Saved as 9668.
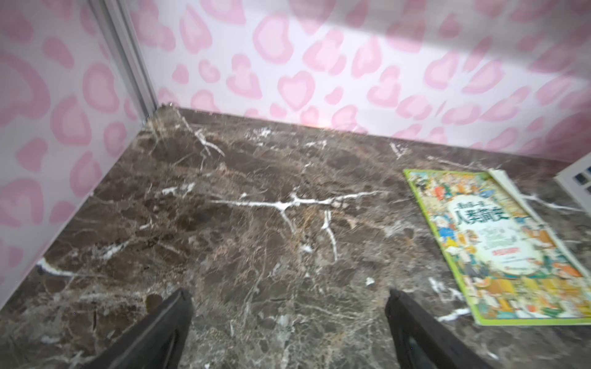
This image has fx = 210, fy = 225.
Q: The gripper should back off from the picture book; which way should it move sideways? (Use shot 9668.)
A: left
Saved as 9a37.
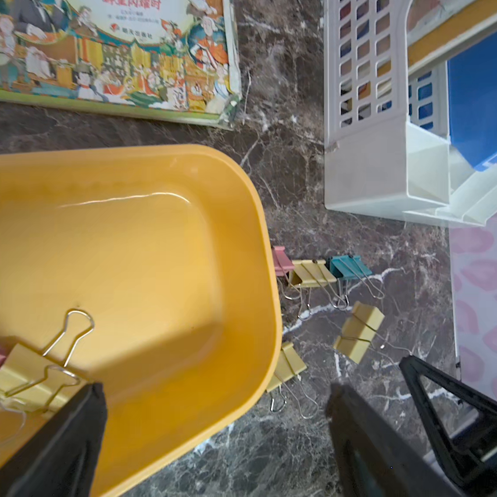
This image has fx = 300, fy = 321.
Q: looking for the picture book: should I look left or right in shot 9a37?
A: left
